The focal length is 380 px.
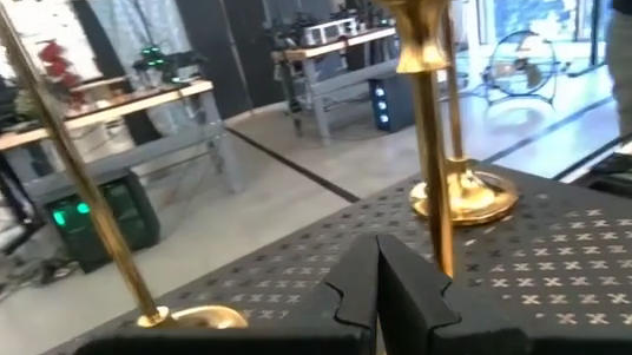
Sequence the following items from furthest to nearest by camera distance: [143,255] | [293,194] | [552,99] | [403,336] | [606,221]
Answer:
1. [552,99]
2. [293,194]
3. [143,255]
4. [606,221]
5. [403,336]

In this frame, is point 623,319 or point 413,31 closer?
point 413,31

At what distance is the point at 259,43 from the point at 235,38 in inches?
10.45

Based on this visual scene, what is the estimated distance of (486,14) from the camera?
4.164 meters

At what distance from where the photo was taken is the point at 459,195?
0.234 metres

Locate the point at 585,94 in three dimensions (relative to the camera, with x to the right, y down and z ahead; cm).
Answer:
(230.0, -70.7, 309.9)

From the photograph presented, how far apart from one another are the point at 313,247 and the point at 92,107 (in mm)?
2977

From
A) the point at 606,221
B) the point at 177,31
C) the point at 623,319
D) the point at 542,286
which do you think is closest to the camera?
the point at 623,319

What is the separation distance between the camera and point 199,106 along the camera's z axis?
2735mm

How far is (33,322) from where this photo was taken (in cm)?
193.1

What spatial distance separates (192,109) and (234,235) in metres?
1.050

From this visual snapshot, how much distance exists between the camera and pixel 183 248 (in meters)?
2.194

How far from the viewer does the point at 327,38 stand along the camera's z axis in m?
3.190

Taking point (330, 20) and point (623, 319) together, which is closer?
point (623, 319)

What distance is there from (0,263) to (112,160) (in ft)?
3.523

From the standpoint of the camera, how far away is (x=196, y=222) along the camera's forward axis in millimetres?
2458

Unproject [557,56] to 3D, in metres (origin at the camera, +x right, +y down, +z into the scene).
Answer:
(2.293, -1.157, 3.480)

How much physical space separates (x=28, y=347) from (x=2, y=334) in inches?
10.54

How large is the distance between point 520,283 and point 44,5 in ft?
13.681

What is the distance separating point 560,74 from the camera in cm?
352.9

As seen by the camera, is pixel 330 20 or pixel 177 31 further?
pixel 177 31

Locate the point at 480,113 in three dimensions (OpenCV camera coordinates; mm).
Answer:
(1451, -561, 3278)

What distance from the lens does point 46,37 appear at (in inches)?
131.56
